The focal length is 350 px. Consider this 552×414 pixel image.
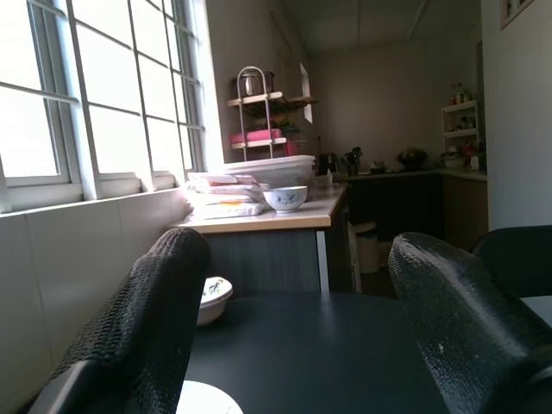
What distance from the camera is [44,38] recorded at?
2.175 feet

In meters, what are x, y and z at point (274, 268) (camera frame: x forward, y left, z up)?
(0.799, 0.007, -0.140)

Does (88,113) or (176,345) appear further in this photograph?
(88,113)

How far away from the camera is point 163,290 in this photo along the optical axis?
0.227ft

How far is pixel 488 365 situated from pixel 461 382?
0.42 inches

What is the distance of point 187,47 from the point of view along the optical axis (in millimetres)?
1211

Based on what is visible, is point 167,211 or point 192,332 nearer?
point 192,332

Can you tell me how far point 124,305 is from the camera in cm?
6.4

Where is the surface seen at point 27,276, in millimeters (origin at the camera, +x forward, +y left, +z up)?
(481, 346, -95)

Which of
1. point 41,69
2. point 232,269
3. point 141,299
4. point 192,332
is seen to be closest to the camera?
point 141,299

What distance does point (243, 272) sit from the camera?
32.24 inches

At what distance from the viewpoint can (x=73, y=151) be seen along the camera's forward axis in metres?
0.707

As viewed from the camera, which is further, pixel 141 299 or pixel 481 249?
pixel 481 249

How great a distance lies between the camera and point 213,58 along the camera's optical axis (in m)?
1.228

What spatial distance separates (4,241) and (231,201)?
499 millimetres

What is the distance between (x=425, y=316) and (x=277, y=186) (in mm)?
964

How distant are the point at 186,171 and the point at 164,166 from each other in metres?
0.115

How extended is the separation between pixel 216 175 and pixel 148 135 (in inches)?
8.29

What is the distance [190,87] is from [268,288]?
2.534 ft

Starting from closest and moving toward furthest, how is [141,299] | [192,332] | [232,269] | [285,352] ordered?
1. [141,299]
2. [192,332]
3. [285,352]
4. [232,269]

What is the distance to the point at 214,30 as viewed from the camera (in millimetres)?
1258

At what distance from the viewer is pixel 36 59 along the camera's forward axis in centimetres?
64.9

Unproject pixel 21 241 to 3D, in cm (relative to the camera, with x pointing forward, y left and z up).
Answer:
(47.8, 35.1, -4.7)
